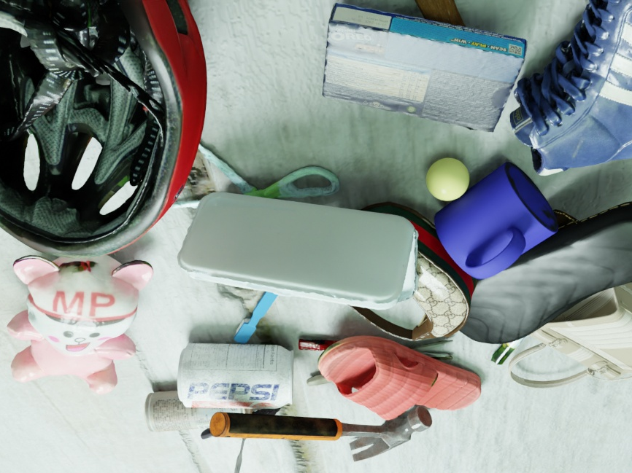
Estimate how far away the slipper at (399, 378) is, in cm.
83.3
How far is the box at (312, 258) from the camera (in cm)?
64.3
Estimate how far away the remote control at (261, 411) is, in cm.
93.3
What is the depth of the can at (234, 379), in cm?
82.3
